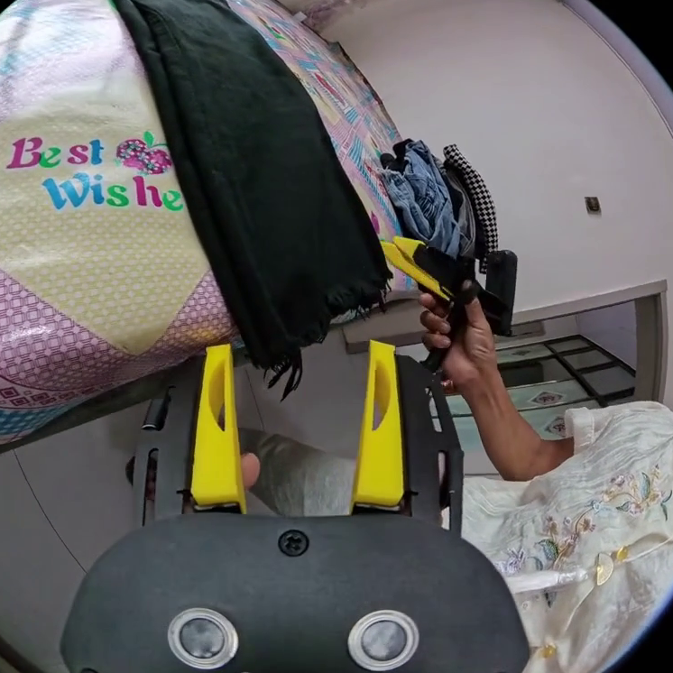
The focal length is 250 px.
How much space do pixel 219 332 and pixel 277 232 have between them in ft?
0.297

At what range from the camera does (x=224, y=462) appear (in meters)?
0.064

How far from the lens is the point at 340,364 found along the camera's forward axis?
160.8 centimetres

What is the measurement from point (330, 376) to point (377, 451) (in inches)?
56.80

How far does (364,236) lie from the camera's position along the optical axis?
28.3 cm

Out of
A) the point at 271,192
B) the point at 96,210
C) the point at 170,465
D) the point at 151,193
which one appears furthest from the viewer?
the point at 271,192

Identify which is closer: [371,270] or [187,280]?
[187,280]

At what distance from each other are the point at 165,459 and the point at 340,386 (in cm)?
153.0

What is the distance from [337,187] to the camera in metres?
0.263

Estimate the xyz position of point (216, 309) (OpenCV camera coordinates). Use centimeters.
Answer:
(-6.9, -1.6, 13.7)

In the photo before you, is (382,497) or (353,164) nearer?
(382,497)

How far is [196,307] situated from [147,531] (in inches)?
4.45

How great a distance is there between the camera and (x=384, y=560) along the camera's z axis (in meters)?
0.042

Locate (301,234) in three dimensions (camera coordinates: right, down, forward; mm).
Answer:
(-28, -88, 205)

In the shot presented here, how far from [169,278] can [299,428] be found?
1.211 meters

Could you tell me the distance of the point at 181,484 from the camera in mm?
56

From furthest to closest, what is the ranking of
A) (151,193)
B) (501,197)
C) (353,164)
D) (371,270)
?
(501,197) > (353,164) > (371,270) > (151,193)

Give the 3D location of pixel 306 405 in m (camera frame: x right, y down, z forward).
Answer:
(-0.155, 0.360, 1.288)

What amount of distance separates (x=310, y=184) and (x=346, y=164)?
0.724 feet

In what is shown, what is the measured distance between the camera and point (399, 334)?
1443mm

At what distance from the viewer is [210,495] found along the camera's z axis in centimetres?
5.6

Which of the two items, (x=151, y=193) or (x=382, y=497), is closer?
(x=382, y=497)

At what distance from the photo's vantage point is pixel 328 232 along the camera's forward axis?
237 millimetres
